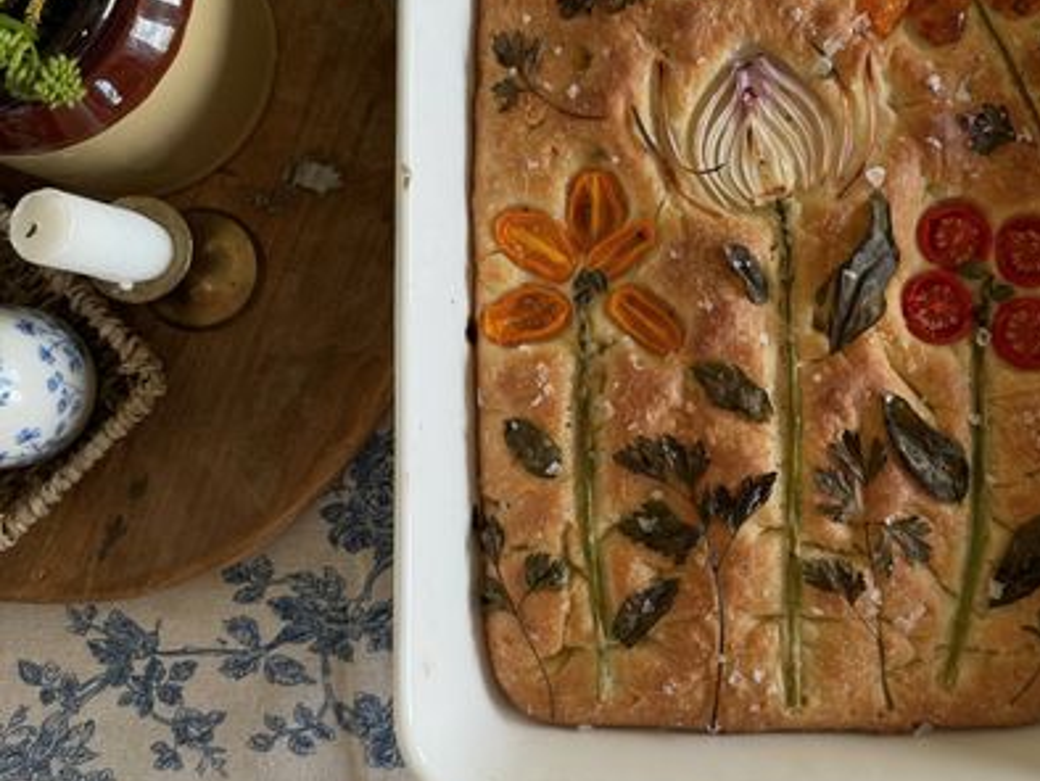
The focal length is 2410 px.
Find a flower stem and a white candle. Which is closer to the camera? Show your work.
Flower stem: at (790, 465), depth ≈ 75.6 cm
White candle: at (88, 238), depth ≈ 67.6 cm
Compare the depths: 67.6 < 75.6
Closer: white candle
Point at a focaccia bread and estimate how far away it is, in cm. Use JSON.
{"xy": [782, 265], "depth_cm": 76.2}
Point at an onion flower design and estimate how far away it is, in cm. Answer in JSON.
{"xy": [766, 178], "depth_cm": 76.3}
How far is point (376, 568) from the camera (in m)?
0.79
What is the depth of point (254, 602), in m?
0.79
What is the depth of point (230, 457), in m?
0.77
